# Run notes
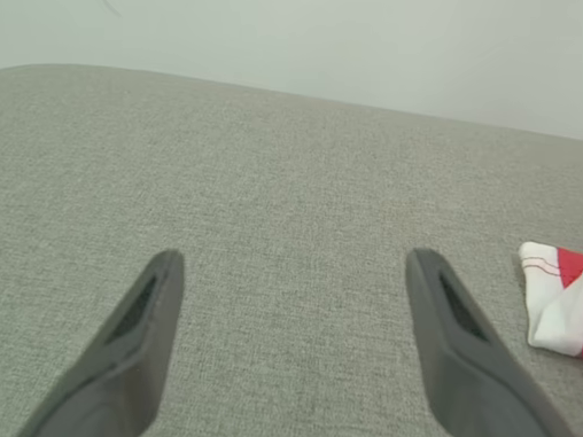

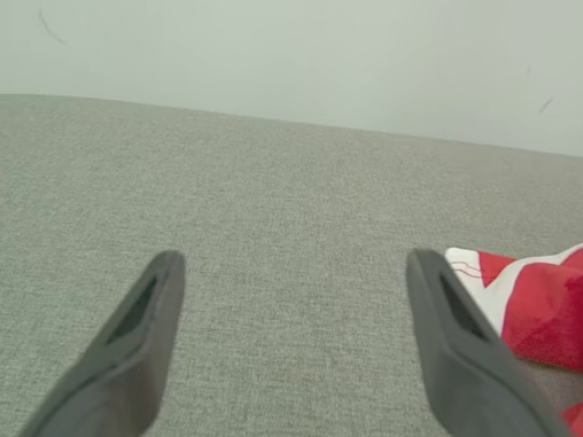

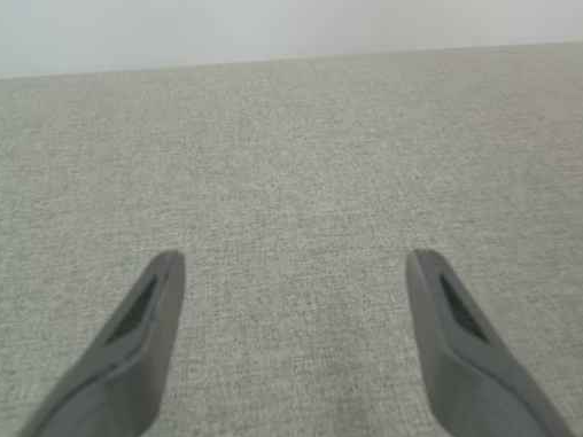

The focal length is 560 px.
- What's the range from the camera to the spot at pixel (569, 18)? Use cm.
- I'd estimate 51.5 centimeters.
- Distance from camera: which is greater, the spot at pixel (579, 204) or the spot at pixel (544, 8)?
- The spot at pixel (544, 8) is the farther one.
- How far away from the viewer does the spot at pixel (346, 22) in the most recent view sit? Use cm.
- Around 48.4 centimeters.
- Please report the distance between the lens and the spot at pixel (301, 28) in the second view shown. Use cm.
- Estimated at 58.2 centimeters.
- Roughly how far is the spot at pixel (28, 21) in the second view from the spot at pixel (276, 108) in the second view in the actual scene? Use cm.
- 28.0 centimeters
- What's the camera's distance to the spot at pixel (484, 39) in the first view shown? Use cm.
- Depth: 56.5 centimeters.
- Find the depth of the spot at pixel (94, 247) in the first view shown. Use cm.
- I'd say 25.4 centimeters.
